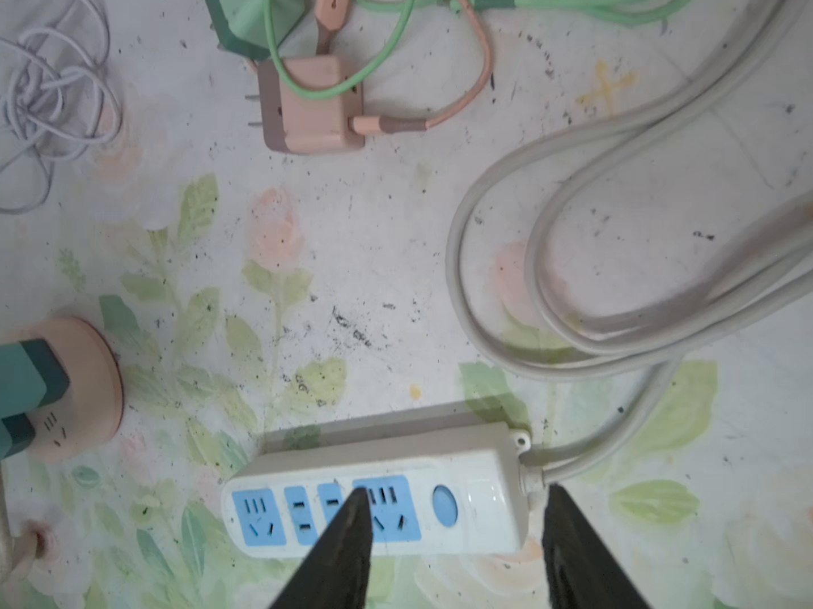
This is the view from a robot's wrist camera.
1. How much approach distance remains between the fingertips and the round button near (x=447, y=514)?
2.4 inches along the approach axis.
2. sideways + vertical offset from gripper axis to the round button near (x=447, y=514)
Move 0.2 inches left and 3.7 inches down.
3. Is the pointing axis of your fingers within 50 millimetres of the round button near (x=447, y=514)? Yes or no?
No.
